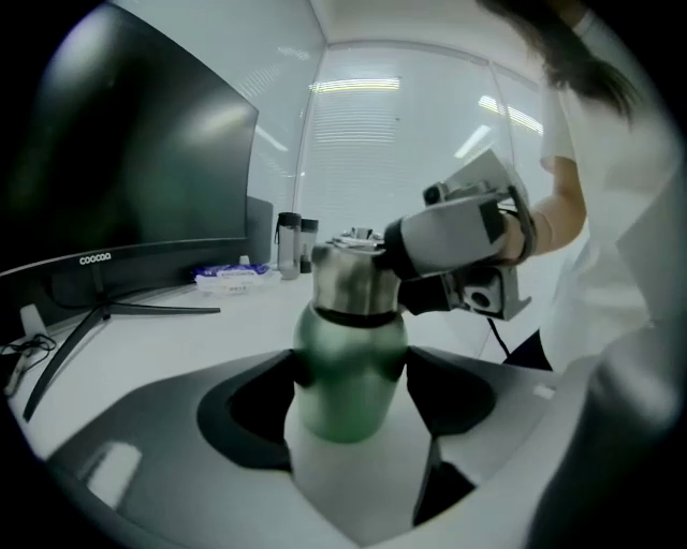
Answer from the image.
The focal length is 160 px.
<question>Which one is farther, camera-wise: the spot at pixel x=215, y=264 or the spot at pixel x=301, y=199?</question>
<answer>The spot at pixel x=301, y=199</answer>
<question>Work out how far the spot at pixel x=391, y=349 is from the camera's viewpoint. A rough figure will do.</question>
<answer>Approx. 9 cm</answer>
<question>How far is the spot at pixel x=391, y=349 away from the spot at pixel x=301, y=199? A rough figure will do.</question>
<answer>Approx. 88 cm</answer>
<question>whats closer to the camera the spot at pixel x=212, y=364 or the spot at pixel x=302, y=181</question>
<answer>The spot at pixel x=212, y=364</answer>
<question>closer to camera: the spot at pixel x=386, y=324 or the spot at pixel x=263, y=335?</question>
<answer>The spot at pixel x=386, y=324</answer>
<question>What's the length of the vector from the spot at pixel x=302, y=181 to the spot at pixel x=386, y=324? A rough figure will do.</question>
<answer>Approx. 91 cm</answer>
